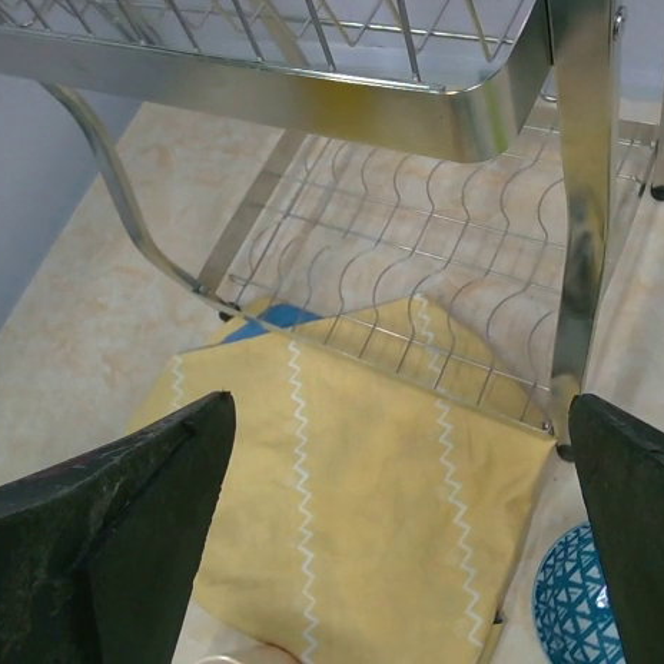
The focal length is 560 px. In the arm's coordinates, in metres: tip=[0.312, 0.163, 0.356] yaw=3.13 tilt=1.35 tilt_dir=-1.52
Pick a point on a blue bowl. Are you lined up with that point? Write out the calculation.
Blue bowl: pixel (574, 617)
Where the gripper would land if lowered vertically: (520, 536)
Gap right in the picture ≈ 0.035 m
Gap up in the picture ≈ -0.056 m
Picture right, in the arm's axes = (cos(yaw), sin(yaw)) = (cos(3.13), sin(3.13)) = (-1.000, 0.012)
Picture up, in the arm's axes = (-sin(yaw), cos(yaw)) = (-0.012, -1.000)
Move = gap right × picture right + gap up × picture up = 0.035 × (-1.000, 0.012) + (-0.056) × (-0.012, -1.000) = (-0.034, 0.056) m
Goal = tip + move = (0.312, 0.163) + (-0.034, 0.056) = (0.278, 0.219) m
Distance to move = √((-0.034)² + 0.056²) = 0.066 m
Lined up (within 0.02 m)? 0.066 ≥ 0.02, so no
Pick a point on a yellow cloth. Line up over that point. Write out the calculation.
Yellow cloth: pixel (377, 503)
Where the gripper would land if lowered vertically: (520, 536)
Gap right in the picture ≈ -0.117 m
Gap up in the picture ≈ 0.030 m
Picture right, in the arm's axes = (cos(yaw), sin(yaw)) = (cos(3.13), sin(3.13)) = (-1.000, 0.012)
Picture up, in the arm's axes = (-sin(yaw), cos(yaw)) = (-0.012, -1.000)
Move = gap right × picture right + gap up × picture up = -0.117 × (-1.000, 0.012) + 0.030 × (-0.012, -1.000) = (0.117, -0.031) m
Goal = tip + move = (0.312, 0.163) + (0.117, -0.031) = (0.429, 0.132) m
Distance to move = √(0.117² + (-0.031)²) = 0.121 m
Already lined up (within 0.02 m)? 0.121 ≥ 0.02, so no
